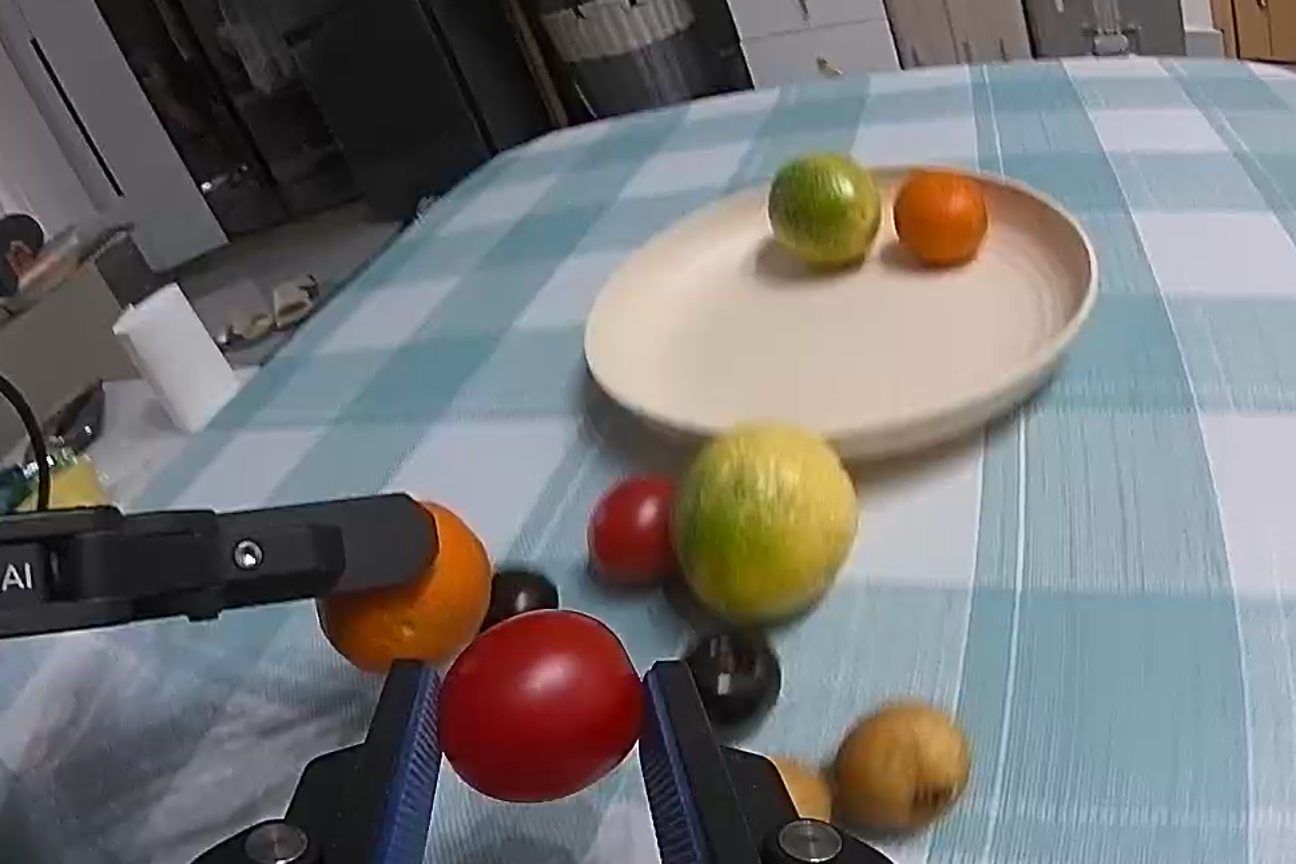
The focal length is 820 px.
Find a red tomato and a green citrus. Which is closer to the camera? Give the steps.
Red tomato: at (539, 707), depth ~ 11.3 cm
Green citrus: at (762, 532), depth ~ 19.6 cm
Depths: 11.3 < 19.6
Closer: red tomato
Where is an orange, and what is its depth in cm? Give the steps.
Location: (428, 616)
Opposite edges: (351, 662), (479, 540)
Span in pixels = sqrt((479 - 351)**2 + (662 - 540)**2) = 177 px
True span ~ 4.1 cm
Depth = focal length * true span / span in pixels = 820 * 4.1 / 177 = 19.0 cm
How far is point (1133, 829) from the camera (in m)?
0.13
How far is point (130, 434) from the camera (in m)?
0.86
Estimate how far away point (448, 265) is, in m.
0.54
